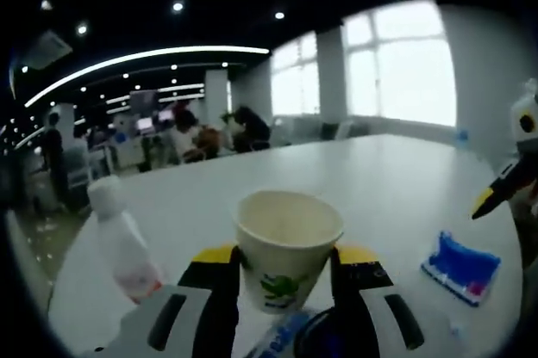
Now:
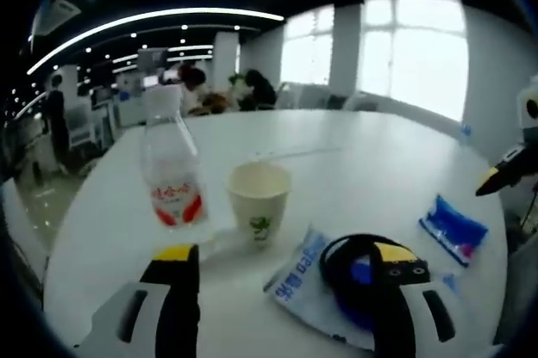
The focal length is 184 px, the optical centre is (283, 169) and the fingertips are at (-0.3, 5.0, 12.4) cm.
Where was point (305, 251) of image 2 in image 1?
[280, 329]
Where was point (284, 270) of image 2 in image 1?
[258, 349]
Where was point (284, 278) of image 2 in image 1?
[258, 356]
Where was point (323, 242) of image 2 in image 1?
[306, 316]
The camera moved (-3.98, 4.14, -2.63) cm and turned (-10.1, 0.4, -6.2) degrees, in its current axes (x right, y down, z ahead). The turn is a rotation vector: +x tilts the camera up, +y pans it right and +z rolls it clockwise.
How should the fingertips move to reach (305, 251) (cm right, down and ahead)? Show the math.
In image 1: (280, 329)
Lens distortion: too large to triangulate
Depth by eye ≈ 17.1 cm
Right of the camera ≈ 2.3 cm
Down from the camera ≈ 8.3 cm
From the fingertips = (right, down, depth) − fingertips = (2.3, 8.3, 17.1) − (-0.3, 5.0, 12.4) = (2.6, 3.3, 4.7) cm
Between the fingers? no
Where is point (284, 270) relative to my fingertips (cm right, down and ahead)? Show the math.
In image 1: (258, 349)
Lens distortion: too large to triangulate
Depth by eye ≈ 15.2 cm
Right of the camera ≈ 0.1 cm
Down from the camera ≈ 9.4 cm
From the fingertips = (right, down, depth) − fingertips = (0.1, 9.4, 15.2) − (-0.3, 5.0, 12.4) = (0.4, 4.4, 2.8) cm
Between the fingers? no
